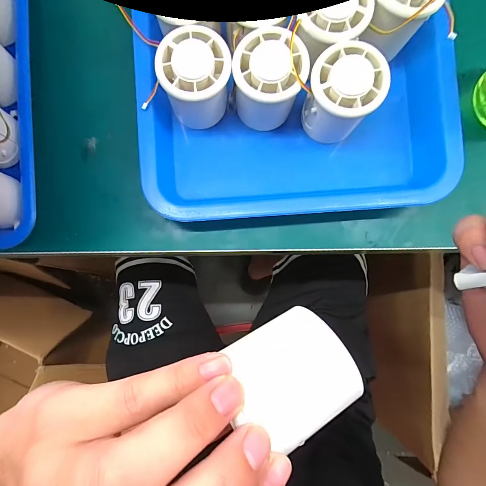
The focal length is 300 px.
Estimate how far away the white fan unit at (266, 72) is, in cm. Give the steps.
Endpoints: (271, 26), (271, 130)
Real span ≈ 8.7 cm
Span in the image = 130 - 26 = 104 px
Distance from the camera = focal length × real span / span in the image = 300 × 8.7 / 104 = 25.1 cm
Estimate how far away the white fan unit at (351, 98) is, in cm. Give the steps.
Endpoints: (341, 41), (341, 141)
Real span ≈ 8.2 cm
Span in the image = 141 - 41 = 100 px
Distance from the camera = focal length × real span / span in the image = 300 × 8.2 / 100 = 24.6 cm
